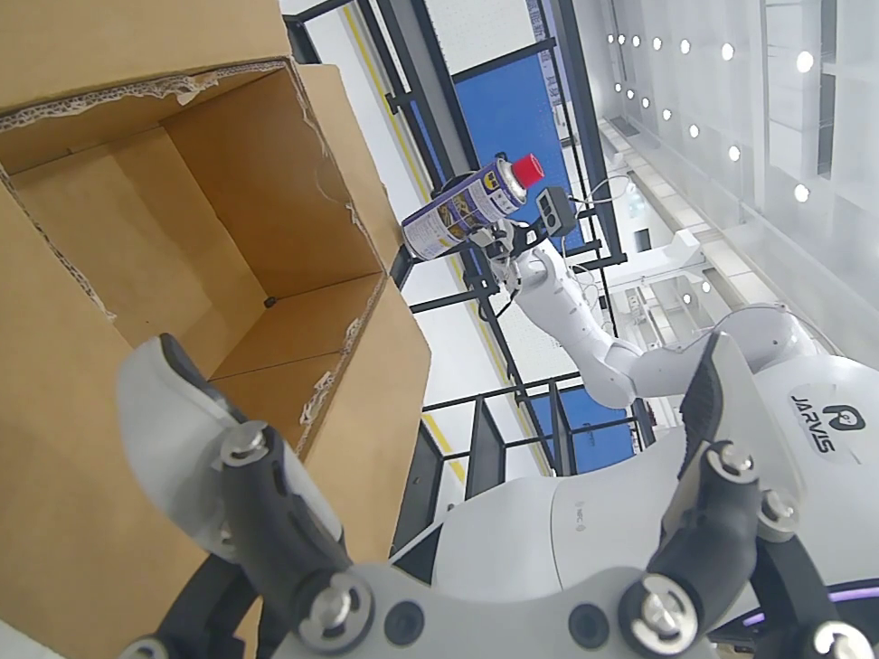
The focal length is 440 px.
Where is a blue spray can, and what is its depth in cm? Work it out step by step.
Position in the image: (490, 192)
Edge pixels: (408, 246), (539, 162)
Size in pixels = √((539 - 408)² + (246 - 162)²) = 156 px
Real size ≈ 19.9 cm
Distance = focal length · real size / size in pixels = 440 · 19.9 / 156 = 56.1 cm
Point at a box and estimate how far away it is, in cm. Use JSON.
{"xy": [148, 170], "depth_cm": 39.1}
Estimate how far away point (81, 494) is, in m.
0.14
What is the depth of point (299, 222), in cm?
46.6
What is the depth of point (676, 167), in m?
6.35
